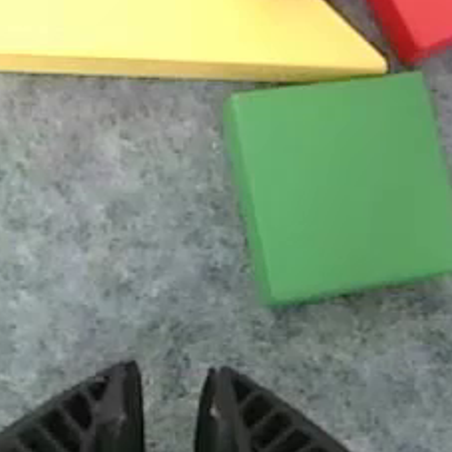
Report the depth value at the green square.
6.2 inches.
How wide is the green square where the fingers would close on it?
1.5 inches.
